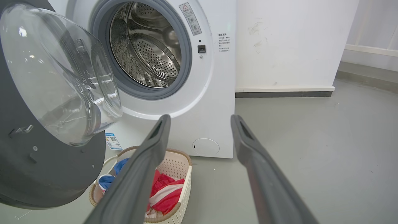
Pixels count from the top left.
Question: Camera distance of the door at (47, 174)?
Answer: 0.204 metres

Question: Give me the depth of the surface at (365, 63).
Answer: 1.218 metres

Question: Which of these two is further from the camera: the surface at (127, 185), the surface at (306, 12)?
Answer: the surface at (306, 12)

Question: At what distance from the camera does the surface at (251, 61) appear?
Answer: 0.999 metres

Question: From where this photo was taken, how far away is the surface at (197, 34)?
Answer: 0.429 metres

Question: Which one's nearer, the surface at (141, 209) or the surface at (332, 178)?
Answer: the surface at (141, 209)

Question: Based on this photo, what's the distance between the door at (47, 174) and the surface at (127, 185)?
Answer: 0.235 metres

